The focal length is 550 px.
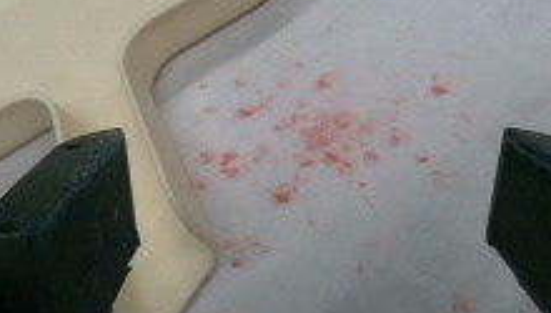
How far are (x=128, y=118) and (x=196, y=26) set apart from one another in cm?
3.6

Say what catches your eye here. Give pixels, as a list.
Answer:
- dustpan handle (161, 211)

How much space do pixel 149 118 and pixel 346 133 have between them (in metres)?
0.055

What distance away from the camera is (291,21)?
0.174 m

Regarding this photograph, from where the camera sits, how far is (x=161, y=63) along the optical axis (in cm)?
17.8

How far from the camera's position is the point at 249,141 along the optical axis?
15.8 cm

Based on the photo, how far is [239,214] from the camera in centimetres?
14.8

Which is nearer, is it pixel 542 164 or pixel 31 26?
pixel 542 164

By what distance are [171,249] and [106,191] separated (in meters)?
0.054

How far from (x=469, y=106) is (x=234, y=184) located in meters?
0.066

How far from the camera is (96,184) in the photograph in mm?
93

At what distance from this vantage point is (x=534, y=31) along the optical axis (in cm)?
14.7

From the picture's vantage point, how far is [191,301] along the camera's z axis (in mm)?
140

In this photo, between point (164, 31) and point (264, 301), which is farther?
point (164, 31)

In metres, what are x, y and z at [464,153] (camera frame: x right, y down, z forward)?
(0.048, -0.001, 0.137)

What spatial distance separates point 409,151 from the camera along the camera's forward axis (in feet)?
0.464

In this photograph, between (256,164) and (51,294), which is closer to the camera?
(51,294)

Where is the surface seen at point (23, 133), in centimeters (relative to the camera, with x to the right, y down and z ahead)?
(-8.2, -0.7, 17.9)
